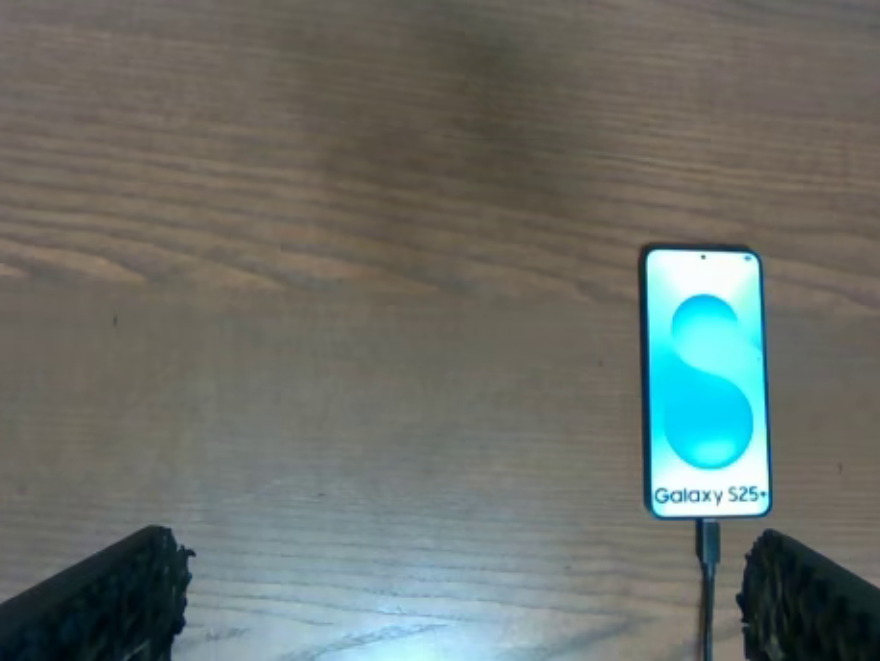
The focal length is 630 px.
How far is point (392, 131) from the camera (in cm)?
36.2
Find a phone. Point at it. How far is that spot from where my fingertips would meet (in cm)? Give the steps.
Where the fingertips would meet: at (463, 566), depth ≈ 9.5 cm
Phone: at (702, 279), depth ≈ 36.9 cm
Ahead = object depth − fingertip depth = 36.9 − 9.5 = 27.4 cm
Right of the fingertips ≈ 13.9 cm
Down from the fingertips ≈ -7.3 cm
Total distance = √(ahead² + right² + down²) = √(27.4² + 13.9² + (-7.3)²) = 31.6 cm
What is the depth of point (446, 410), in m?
0.35
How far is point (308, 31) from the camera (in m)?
0.36
